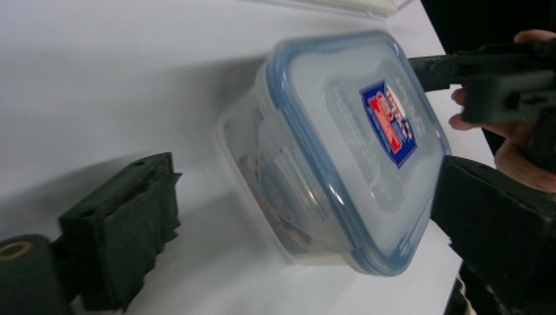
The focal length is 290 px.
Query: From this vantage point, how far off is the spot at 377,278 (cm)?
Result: 17.2 centimetres
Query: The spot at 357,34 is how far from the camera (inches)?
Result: 5.4 inches
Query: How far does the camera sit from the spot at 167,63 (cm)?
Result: 12.5 centimetres
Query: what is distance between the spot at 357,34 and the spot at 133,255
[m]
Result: 0.131 metres
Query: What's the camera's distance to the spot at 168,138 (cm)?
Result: 11.5 centimetres
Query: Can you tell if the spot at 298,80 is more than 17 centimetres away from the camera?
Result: no
